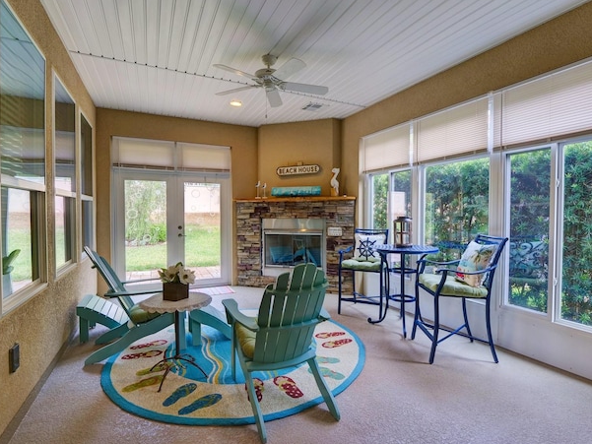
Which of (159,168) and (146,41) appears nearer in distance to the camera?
(146,41)

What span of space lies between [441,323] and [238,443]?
2.67 metres

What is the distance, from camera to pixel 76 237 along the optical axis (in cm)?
351

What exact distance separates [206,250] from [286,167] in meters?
1.98

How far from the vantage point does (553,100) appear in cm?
252

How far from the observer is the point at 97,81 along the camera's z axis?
3787 mm

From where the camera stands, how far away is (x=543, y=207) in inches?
106

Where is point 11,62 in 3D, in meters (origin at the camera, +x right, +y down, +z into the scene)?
(-1.66, -0.93, 1.89)

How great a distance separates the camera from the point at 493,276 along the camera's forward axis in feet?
8.99

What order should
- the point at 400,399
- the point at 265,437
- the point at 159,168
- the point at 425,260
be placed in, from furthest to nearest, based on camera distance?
the point at 159,168 → the point at 425,260 → the point at 400,399 → the point at 265,437

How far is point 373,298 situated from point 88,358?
11.2 feet

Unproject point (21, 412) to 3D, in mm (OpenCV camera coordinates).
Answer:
(-1671, 1157, 1979)

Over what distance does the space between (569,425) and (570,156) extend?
1951 mm

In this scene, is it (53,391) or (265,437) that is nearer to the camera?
(265,437)

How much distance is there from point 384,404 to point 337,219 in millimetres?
3172

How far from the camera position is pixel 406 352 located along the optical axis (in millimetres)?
2885

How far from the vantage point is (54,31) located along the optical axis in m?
2.67

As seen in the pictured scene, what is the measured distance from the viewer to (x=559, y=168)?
256cm

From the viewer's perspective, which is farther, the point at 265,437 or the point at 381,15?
the point at 381,15

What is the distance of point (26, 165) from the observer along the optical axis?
84.0 inches

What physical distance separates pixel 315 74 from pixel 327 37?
775mm

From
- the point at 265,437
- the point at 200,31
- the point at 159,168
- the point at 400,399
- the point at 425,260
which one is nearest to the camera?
the point at 265,437

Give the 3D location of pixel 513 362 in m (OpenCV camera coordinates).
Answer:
(1.84, 1.19, 2.65)
